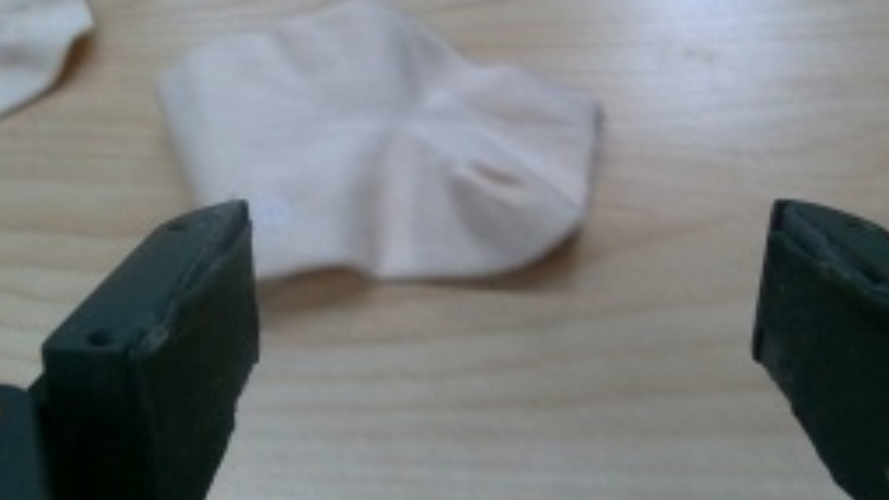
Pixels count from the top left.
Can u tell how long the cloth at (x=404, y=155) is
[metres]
It's 0.11 metres long.
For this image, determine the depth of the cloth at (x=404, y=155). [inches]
Depth: 8 inches.
